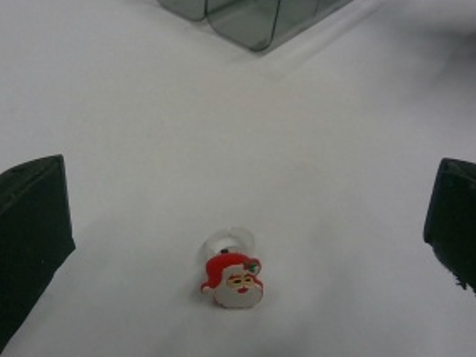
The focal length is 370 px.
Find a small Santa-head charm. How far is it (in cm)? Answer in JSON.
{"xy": [233, 285], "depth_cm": 13.2}
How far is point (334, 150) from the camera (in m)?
0.203
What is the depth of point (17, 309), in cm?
6.8
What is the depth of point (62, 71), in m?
0.236
